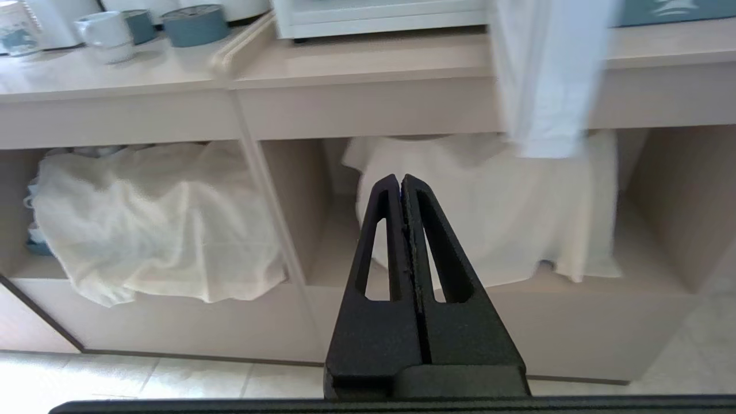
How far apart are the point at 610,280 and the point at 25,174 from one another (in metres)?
1.518

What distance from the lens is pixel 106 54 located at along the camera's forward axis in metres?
0.667

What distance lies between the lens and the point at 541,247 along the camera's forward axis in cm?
78.6

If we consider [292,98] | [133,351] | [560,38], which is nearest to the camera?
[560,38]

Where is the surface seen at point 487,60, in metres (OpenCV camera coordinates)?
(0.160, -0.197, 0.501)

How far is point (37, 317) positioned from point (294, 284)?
834 millimetres

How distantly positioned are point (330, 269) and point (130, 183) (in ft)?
1.701

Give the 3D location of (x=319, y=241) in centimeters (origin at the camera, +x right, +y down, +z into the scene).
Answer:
(-12.7, 8.9, 95.8)

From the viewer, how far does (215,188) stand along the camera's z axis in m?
0.850

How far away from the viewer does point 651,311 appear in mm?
793

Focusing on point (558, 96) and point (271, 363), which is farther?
point (271, 363)

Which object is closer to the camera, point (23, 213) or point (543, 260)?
point (543, 260)

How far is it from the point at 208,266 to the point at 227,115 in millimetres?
434

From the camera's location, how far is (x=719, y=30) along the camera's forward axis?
503 millimetres

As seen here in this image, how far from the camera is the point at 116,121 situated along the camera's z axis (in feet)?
2.032

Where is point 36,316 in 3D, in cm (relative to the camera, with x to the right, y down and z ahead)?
(-96.2, 32.0, 107.0)

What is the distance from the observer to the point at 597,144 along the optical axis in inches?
26.44

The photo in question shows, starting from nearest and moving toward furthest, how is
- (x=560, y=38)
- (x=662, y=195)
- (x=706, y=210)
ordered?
(x=560, y=38) → (x=706, y=210) → (x=662, y=195)

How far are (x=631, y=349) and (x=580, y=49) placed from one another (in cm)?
94.9

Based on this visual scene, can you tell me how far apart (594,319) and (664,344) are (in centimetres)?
20.3

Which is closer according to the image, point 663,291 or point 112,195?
point 663,291

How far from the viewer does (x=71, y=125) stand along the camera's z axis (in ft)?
2.081

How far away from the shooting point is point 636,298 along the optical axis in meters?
0.772
